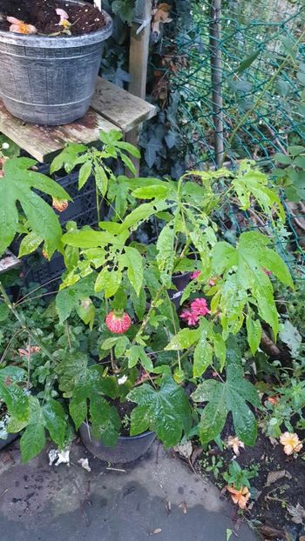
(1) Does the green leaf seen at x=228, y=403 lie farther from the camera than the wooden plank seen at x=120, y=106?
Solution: No.
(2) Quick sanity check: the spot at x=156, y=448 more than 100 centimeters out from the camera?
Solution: Yes.
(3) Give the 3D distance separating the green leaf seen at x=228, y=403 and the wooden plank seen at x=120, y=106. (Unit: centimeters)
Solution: 85.3
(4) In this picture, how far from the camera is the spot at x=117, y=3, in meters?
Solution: 1.577
